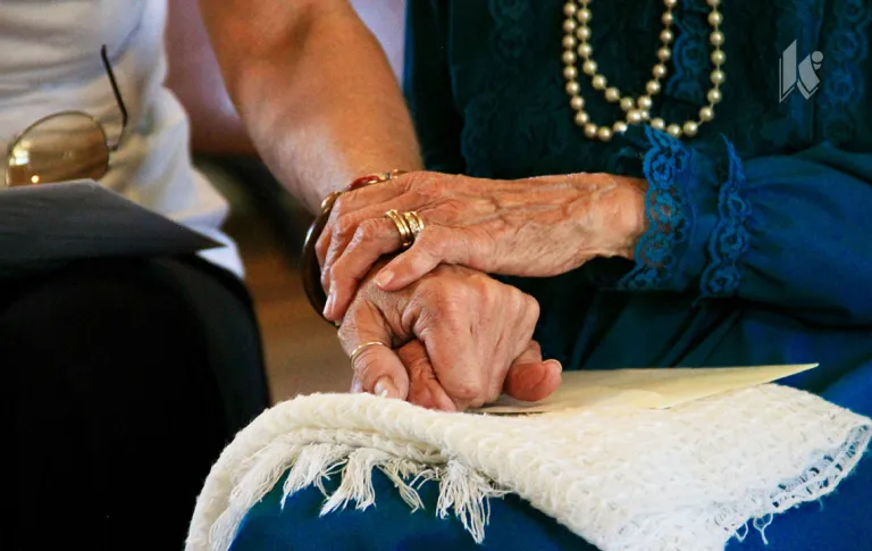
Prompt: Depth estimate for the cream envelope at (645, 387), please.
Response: 0.706 metres

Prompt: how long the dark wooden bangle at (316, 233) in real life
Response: 0.079 metres

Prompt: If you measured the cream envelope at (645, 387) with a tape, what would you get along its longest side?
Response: 0.176 metres

